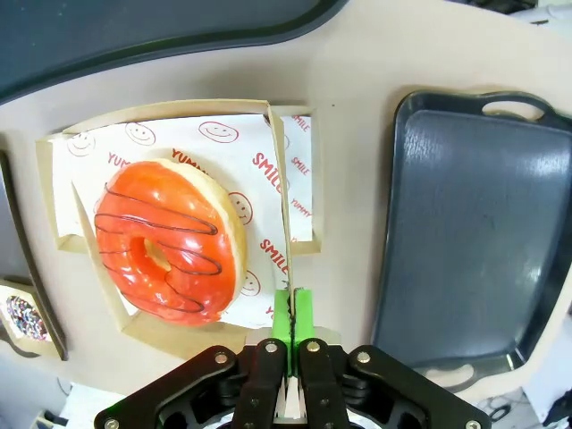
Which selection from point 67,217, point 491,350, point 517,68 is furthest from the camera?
point 491,350

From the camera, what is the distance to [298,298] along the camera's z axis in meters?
0.132

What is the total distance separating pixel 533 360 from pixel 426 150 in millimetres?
464

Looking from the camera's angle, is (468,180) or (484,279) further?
(484,279)

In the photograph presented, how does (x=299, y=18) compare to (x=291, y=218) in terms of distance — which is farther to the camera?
(x=291, y=218)

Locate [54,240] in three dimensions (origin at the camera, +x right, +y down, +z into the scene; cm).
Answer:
(-30.4, 2.5, 34.7)

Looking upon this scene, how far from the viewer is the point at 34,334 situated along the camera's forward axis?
405 millimetres

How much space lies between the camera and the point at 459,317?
0.379 meters

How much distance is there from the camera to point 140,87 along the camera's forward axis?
0.296m

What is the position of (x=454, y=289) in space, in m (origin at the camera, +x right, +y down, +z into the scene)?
(0.208, 0.084, 0.361)

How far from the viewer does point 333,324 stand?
39.4cm

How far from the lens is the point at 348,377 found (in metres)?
0.093

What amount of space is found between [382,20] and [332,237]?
233 mm

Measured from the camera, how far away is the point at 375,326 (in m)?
0.360

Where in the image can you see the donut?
[169, 239]

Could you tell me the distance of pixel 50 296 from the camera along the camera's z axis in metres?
0.413

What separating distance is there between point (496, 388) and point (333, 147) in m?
0.529
